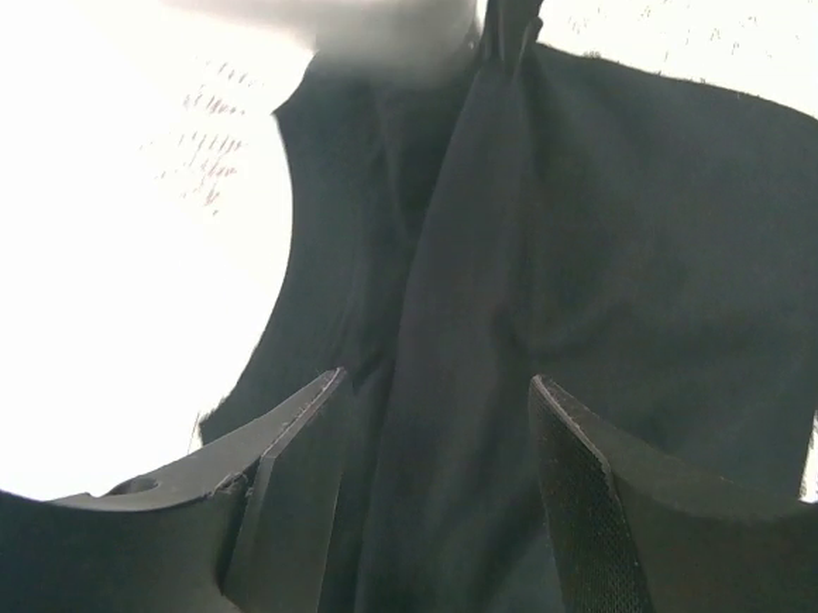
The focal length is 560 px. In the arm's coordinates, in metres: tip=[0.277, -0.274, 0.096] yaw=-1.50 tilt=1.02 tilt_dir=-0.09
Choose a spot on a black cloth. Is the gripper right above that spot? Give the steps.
Black cloth: at (600, 226)
Where the gripper would land: (391, 387)
Error right in the picture ~ 0.075 m
Error up in the picture ~ 0.062 m
Picture right, in the arm's axes = (cos(yaw), sin(yaw)) = (cos(-1.50), sin(-1.50)) = (0.071, -0.997)
Picture up, in the arm's axes = (-sin(yaw), cos(yaw)) = (0.997, 0.071)
Move = error right * picture right + error up * picture up = 0.075 * (0.071, -0.997) + 0.062 * (0.997, 0.071) = (0.067, -0.070) m
Goal = tip + move = (0.277, -0.274) + (0.067, -0.070) = (0.344, -0.344) m
Distance to move = sqrt(0.067**2 + (-0.070)**2) = 0.097 m
Lined up (within 0.02 m)? 0.097 >= 0.02, so no
